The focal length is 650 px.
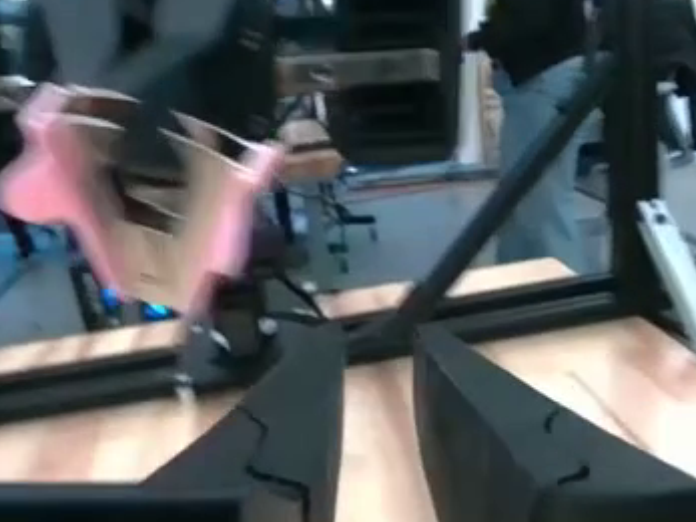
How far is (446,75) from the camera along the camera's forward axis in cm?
20.3

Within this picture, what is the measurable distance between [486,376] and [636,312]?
22.16 inches

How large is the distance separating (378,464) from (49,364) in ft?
1.297

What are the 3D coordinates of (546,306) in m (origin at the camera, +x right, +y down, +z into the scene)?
(0.179, 0.040, 0.596)

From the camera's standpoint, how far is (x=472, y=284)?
68.3cm

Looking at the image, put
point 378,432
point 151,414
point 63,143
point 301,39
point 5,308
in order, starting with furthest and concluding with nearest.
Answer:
point 5,308 → point 151,414 → point 378,432 → point 301,39 → point 63,143

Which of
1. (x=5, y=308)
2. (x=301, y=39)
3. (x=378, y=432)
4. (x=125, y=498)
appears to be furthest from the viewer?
(x=5, y=308)

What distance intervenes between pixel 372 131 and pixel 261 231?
1.094 feet

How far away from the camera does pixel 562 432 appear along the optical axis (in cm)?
7.0

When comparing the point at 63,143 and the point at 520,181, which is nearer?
the point at 63,143

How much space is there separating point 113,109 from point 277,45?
7.5 centimetres

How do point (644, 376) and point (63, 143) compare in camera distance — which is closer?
point (63, 143)

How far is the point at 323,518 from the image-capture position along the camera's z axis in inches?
2.76

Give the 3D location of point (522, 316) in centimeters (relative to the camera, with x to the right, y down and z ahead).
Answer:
(15.5, 4.9, 58.7)

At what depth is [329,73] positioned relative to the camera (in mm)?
201

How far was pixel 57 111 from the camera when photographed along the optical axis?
0.396 ft

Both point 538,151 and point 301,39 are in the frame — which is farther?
point 538,151

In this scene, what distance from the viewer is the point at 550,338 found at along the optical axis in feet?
1.898

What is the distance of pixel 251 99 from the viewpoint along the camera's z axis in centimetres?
18.8

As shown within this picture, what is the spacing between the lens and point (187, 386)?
55.4 centimetres

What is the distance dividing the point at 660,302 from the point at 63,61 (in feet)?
1.831

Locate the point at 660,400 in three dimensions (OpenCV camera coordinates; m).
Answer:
(0.220, 0.098, 0.469)

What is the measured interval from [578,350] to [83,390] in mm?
428
